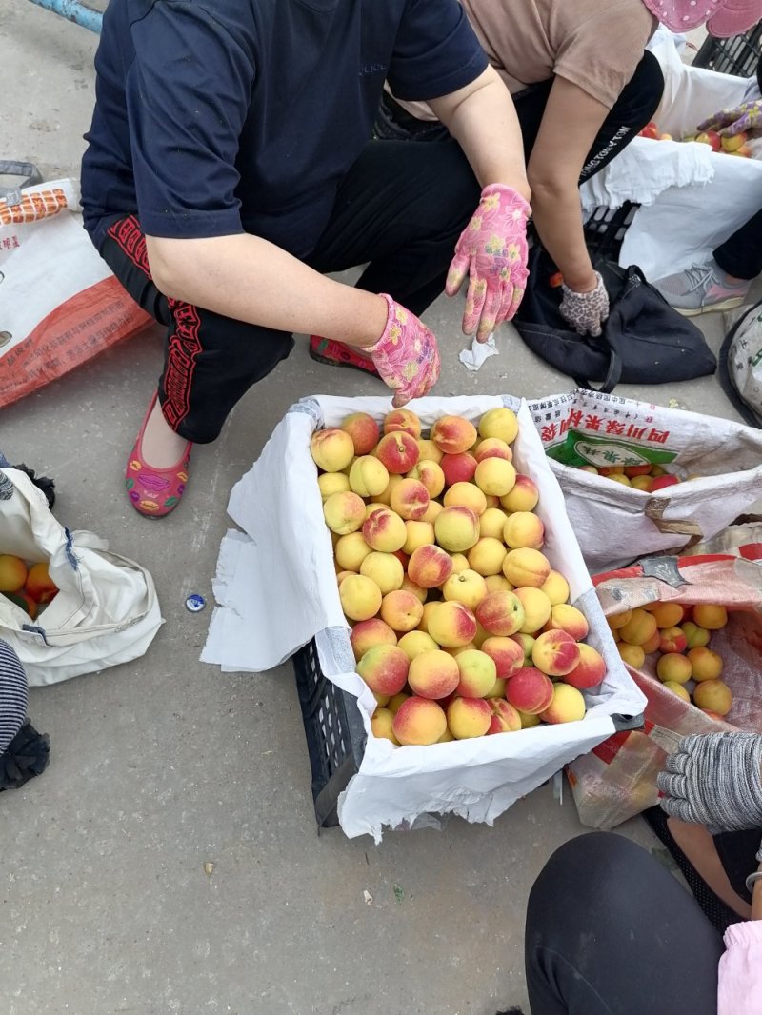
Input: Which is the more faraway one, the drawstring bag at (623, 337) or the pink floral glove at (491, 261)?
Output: drawstring bag
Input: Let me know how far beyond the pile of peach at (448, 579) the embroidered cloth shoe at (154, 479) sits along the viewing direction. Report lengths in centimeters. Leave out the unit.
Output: 25
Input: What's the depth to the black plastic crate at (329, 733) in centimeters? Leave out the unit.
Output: 122
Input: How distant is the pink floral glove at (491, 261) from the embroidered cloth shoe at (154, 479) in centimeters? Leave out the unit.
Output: 58
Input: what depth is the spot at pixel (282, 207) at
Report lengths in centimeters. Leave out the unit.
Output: 121
